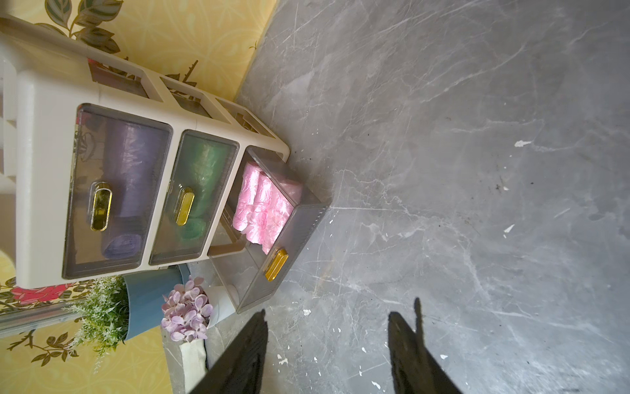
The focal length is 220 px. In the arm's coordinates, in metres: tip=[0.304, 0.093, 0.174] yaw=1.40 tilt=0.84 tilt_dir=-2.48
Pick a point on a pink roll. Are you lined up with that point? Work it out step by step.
Pink roll: pixel (246, 201)
Going straight down, the gripper lands at: (429, 260)
Gap right in the picture: about -0.251 m
Gap up in the picture: about 0.060 m
Picture right, in the arm's axes = (cos(yaw), sin(yaw)) = (cos(1.40), sin(1.40)) = (0.170, 0.985)
Picture up, in the arm's axes = (-sin(yaw), cos(yaw)) = (-0.985, 0.170)
Move = gap right * picture right + gap up * picture up = -0.251 * (0.170, 0.985) + 0.060 * (-0.985, 0.170) = (-0.102, -0.237) m
Target = tip + move = (0.304, 0.093) + (-0.102, -0.237) = (0.202, -0.144) m
Distance to move = sqrt((-0.102)^2 + (-0.237)^2) = 0.258 m
Lined up (within 0.02 m)? 0.258 >= 0.02, so no
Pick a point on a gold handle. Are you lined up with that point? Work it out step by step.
Gold handle: pixel (281, 257)
Going straight down, the gripper lands at: (429, 260)
Gap right in the picture: about -0.160 m
Gap up in the picture: about -0.009 m
Picture right, in the arm's axes = (cos(yaw), sin(yaw)) = (cos(1.40), sin(1.40)) = (0.170, 0.985)
Picture up, in the arm's axes = (-sin(yaw), cos(yaw)) = (-0.985, 0.170)
Move = gap right * picture right + gap up * picture up = -0.160 * (0.170, 0.985) + (-0.009) * (-0.985, 0.170) = (-0.018, -0.159) m
Target = tip + move = (0.304, 0.093) + (-0.018, -0.159) = (0.286, -0.066) m
Distance to move = sqrt((-0.018)^2 + (-0.159)^2) = 0.160 m
Lined up (within 0.02 m)? 0.160 >= 0.02, so no
